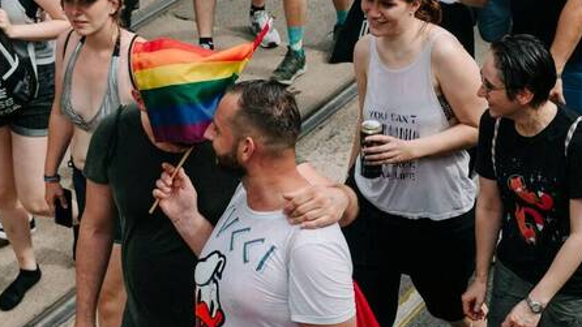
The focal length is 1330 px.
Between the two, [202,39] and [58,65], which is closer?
[58,65]

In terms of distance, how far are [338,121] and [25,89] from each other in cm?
246

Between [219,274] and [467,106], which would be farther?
[467,106]

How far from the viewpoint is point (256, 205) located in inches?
152

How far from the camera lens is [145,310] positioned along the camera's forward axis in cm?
438

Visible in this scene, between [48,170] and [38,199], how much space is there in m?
0.68

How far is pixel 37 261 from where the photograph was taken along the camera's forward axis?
269 inches

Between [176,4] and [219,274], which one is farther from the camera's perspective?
[176,4]

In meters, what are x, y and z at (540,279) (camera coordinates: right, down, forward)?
(0.86, 0.40, 4.55)

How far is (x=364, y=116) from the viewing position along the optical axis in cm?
522

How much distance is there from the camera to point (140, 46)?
429 cm

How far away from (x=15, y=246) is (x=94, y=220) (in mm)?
2090

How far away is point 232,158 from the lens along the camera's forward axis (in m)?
3.83

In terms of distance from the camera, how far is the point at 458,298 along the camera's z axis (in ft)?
17.6

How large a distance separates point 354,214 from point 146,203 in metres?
0.67

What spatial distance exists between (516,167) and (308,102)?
379 centimetres

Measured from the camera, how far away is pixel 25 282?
6.56m

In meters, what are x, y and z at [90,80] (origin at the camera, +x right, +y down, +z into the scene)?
(-0.80, -0.33, 5.35)

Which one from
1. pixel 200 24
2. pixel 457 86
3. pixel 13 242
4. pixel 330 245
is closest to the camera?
pixel 330 245

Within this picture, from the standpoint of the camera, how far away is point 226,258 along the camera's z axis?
383 cm

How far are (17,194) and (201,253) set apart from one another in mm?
2620

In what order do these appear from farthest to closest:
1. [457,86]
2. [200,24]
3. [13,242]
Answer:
[200,24], [13,242], [457,86]

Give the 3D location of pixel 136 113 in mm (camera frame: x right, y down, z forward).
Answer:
(-503, -161, 4357)
